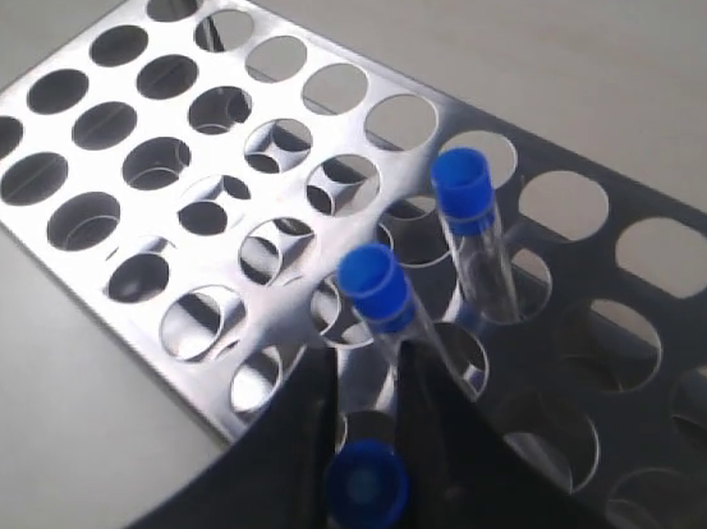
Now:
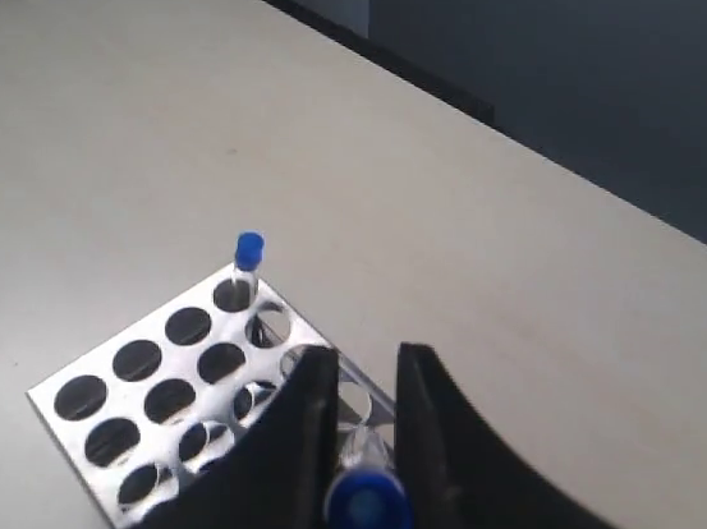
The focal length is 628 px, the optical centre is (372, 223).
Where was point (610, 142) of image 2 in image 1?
out of view
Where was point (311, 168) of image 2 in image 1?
out of view
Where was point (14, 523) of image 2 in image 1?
out of view
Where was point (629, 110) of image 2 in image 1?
out of view
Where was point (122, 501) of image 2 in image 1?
[58, 243]
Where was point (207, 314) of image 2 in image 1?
[145, 32]
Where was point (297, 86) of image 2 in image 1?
out of view
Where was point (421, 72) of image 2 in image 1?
out of view
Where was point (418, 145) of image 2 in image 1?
out of view
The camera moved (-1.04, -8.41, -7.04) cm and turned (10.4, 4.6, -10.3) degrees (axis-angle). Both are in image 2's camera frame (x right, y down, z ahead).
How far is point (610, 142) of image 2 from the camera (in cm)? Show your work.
In image 1: out of view, so can't triangulate
Estimated depth ≈ 78.2 cm
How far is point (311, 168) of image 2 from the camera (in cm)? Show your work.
In image 1: out of view, so can't triangulate
Estimated depth ≈ 51.4 cm
